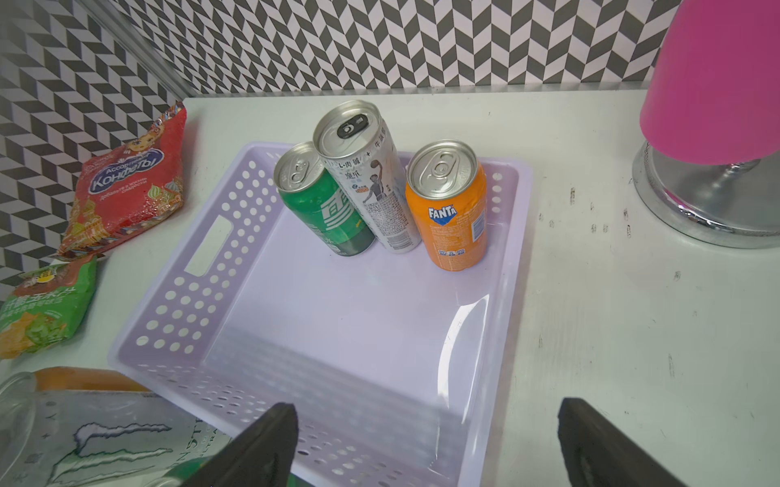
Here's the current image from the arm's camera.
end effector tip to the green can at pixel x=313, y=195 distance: 19 cm
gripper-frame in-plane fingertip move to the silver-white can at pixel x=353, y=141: 4 cm left and 7 cm up
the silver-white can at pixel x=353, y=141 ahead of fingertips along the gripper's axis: 15 cm
